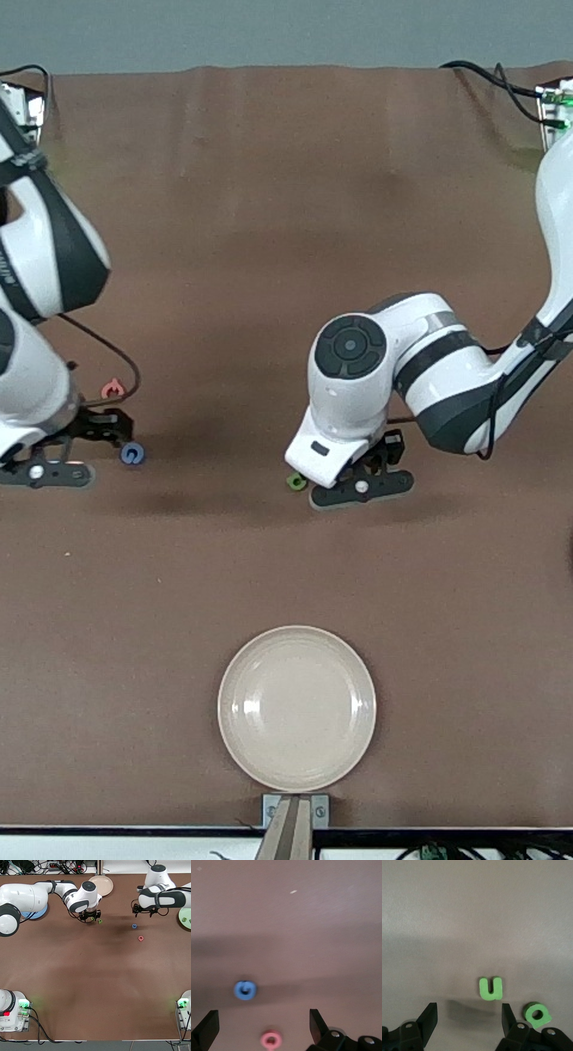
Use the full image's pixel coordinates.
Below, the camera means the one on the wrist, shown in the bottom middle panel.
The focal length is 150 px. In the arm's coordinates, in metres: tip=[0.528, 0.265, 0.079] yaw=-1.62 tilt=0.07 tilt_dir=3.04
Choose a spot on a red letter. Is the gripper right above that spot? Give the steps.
Red letter: at (271, 1040)
Going straight down, the gripper lands at: (267, 984)
Error right in the image ≈ 0.005 m
Error up in the image ≈ -0.104 m
Image right, in the arm's axes = (cos(yaw), sin(yaw)) = (cos(-1.62), sin(-1.62)) = (-0.049, -0.999)
Image up, in the arm's axes = (-sin(yaw), cos(yaw)) = (0.999, -0.049)
Move = error right * image right + error up * image up = 0.005 * (-0.049, -0.999) + (-0.104) * (0.999, -0.049) = (-0.104, 0.000) m
Goal = tip + move = (0.528, 0.265) + (-0.104, 0.000) = (0.424, 0.265) m
Distance to move = sqrt((-0.104)^2 + 0.000^2) = 0.104 m
Lined up (within 0.02 m)? 0.104 >= 0.02, so no
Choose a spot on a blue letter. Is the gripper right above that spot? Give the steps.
Blue letter: at (245, 990)
Going straight down, the gripper lands at: (267, 984)
Error right in the image ≈ -0.034 m
Error up in the image ≈ -0.008 m
Image right, in the arm's axes = (cos(yaw), sin(yaw)) = (cos(-1.62), sin(-1.62)) = (-0.049, -0.999)
Image up, in the arm's axes = (-sin(yaw), cos(yaw)) = (0.999, -0.049)
Move = error right * image right + error up * image up = -0.034 * (-0.049, -0.999) + (-0.008) * (0.999, -0.049) = (-0.006, 0.034) m
Goal = tip + move = (0.528, 0.265) + (-0.006, 0.034) = (0.522, 0.299) m
Distance to move = sqrt((-0.006)^2 + 0.034^2) = 0.035 m
Lined up (within 0.02 m)? 0.035 >= 0.02, so no
